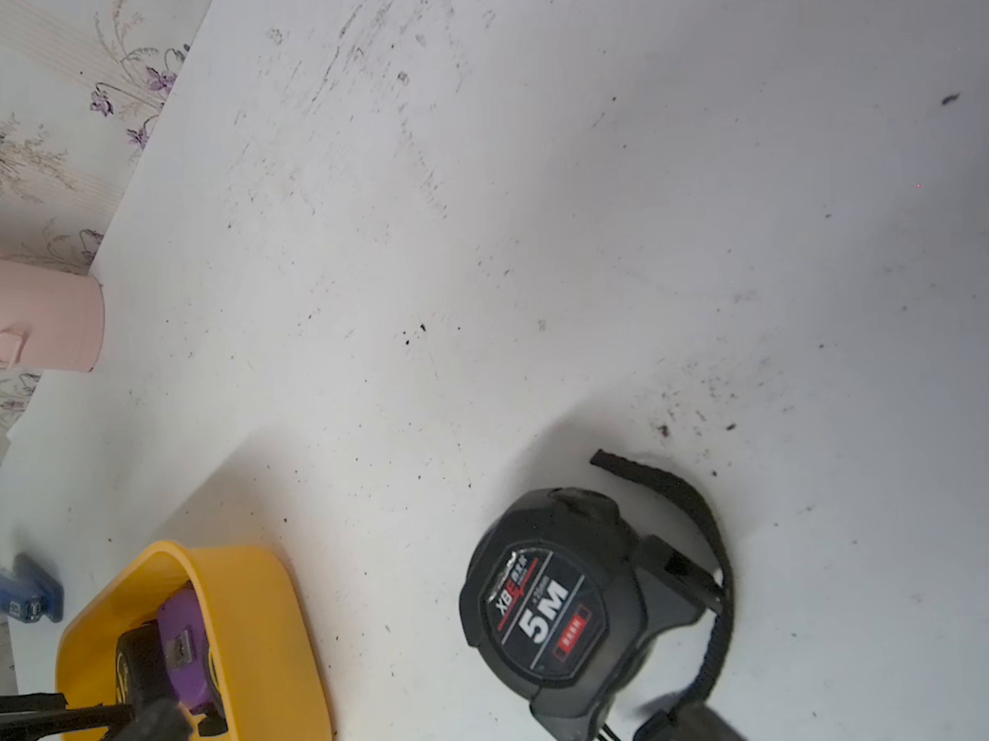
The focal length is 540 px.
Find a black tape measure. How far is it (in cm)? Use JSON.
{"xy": [576, 588], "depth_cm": 17.3}
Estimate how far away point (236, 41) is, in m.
0.379
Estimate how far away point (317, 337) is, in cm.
31.6
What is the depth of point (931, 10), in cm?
15.1
